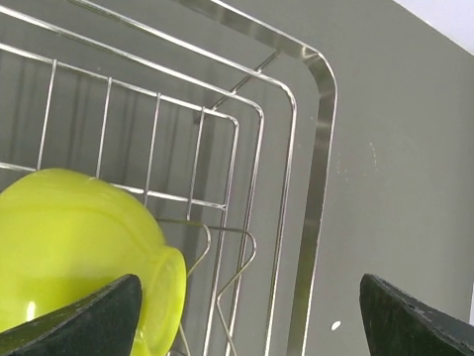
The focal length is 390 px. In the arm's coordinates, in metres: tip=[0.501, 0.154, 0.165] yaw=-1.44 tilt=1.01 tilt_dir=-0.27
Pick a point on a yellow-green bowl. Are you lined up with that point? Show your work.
Yellow-green bowl: at (62, 233)
Going straight down, the gripper lands at: (145, 261)
Gap right in the picture: about -0.061 m
Gap up in the picture: about 0.018 m
Picture right, in the arm's axes = (cos(yaw), sin(yaw)) = (cos(-1.44), sin(-1.44)) = (0.130, -0.991)
Picture up, in the arm's axes = (-sin(yaw), cos(yaw)) = (0.991, 0.130)
Move = gap right * picture right + gap up * picture up = -0.061 * (0.130, -0.991) + 0.018 * (0.991, 0.130) = (0.010, 0.063) m
Goal = tip + move = (0.501, 0.154) + (0.010, 0.063) = (0.511, 0.217) m
Distance to move = sqrt(0.010^2 + 0.063^2) = 0.064 m
Lined up (within 0.02 m)? 0.064 >= 0.02, so no
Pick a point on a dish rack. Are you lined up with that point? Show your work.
Dish rack: at (192, 164)
Going straight down, the gripper lands at: (145, 261)
Gap right in the picture: about 0.033 m
Gap up in the picture: about 0.070 m
Picture right, in the arm's axes = (cos(yaw), sin(yaw)) = (cos(-1.44), sin(-1.44)) = (0.130, -0.991)
Picture up, in the arm's axes = (-sin(yaw), cos(yaw)) = (0.991, 0.130)
Move = gap right * picture right + gap up * picture up = 0.033 * (0.130, -0.991) + 0.070 * (0.991, 0.130) = (0.074, -0.024) m
Goal = tip + move = (0.501, 0.154) + (0.074, -0.024) = (0.575, 0.130) m
Distance to move = sqrt(0.074^2 + (-0.024)^2) = 0.078 m
Lined up (within 0.02 m)? 0.078 >= 0.02, so no
